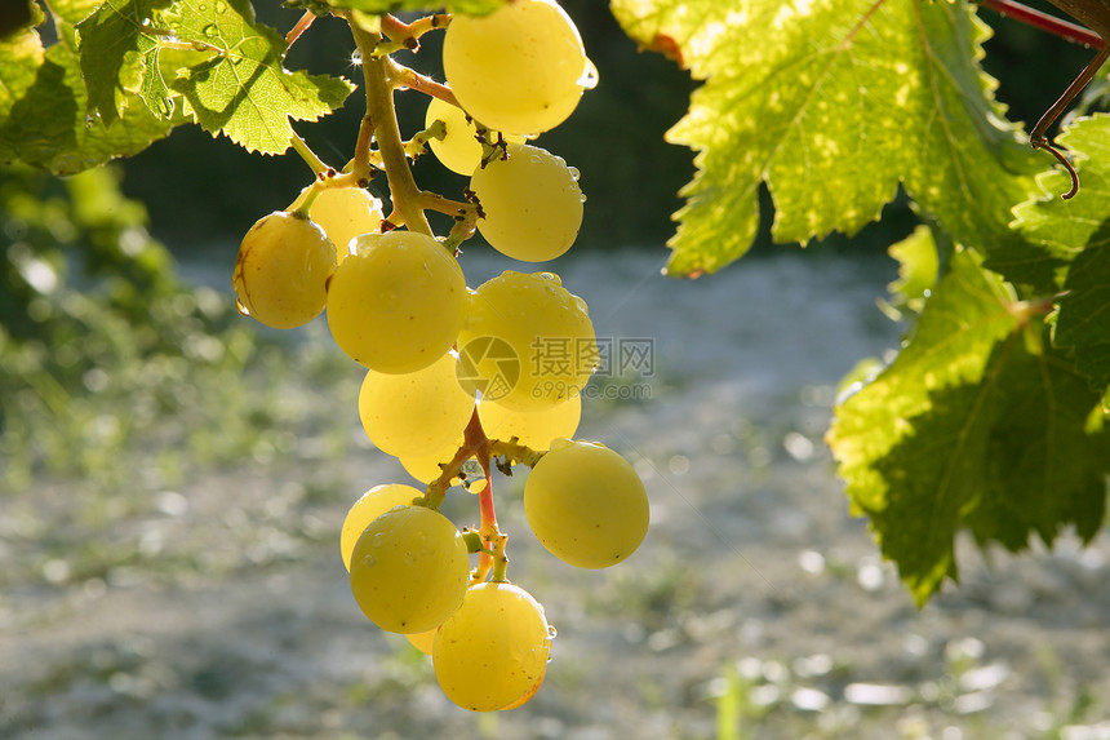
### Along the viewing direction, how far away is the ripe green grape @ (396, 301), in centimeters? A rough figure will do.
21

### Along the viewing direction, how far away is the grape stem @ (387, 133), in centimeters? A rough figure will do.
22

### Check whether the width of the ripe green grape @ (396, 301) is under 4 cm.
Yep.

